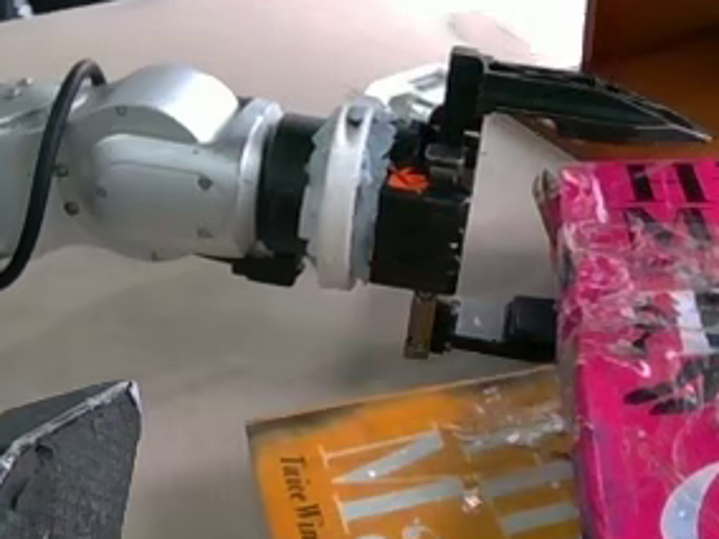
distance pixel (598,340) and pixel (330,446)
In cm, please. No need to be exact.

8 centimeters

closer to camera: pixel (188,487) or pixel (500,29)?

pixel (188,487)

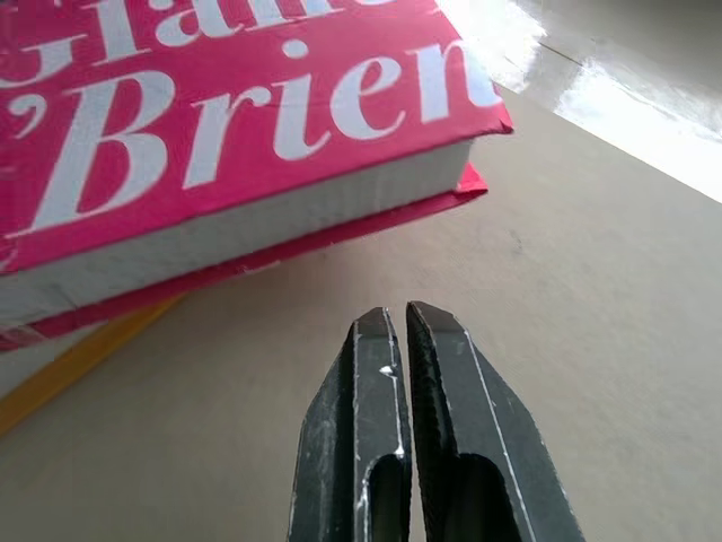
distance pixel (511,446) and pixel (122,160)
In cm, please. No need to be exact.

9 centimeters

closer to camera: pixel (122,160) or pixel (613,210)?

pixel (122,160)

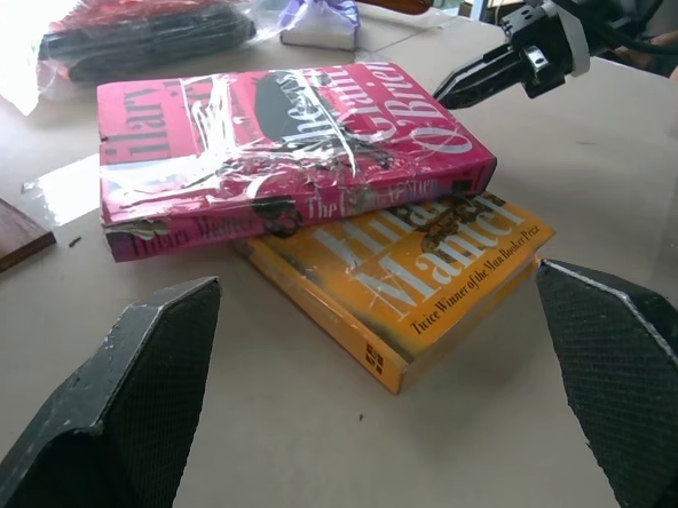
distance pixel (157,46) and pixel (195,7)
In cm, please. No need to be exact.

5 centimeters

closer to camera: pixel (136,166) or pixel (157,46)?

pixel (136,166)

